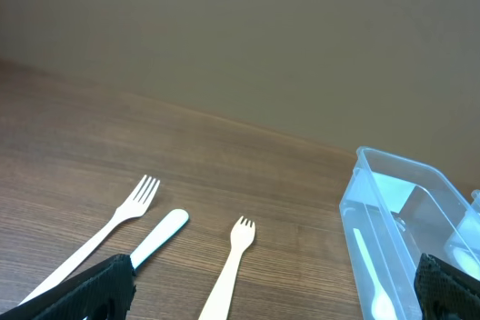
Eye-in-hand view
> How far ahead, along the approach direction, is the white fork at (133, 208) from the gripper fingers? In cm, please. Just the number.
20.3
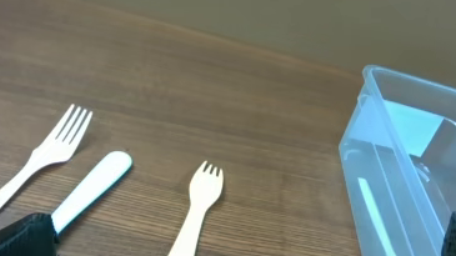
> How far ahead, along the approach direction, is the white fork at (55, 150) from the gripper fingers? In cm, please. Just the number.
20.3
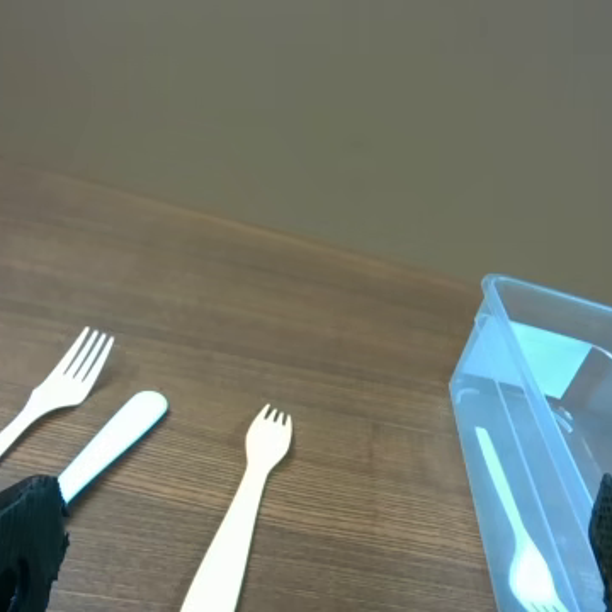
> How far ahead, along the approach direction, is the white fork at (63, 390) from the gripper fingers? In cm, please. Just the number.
20.3
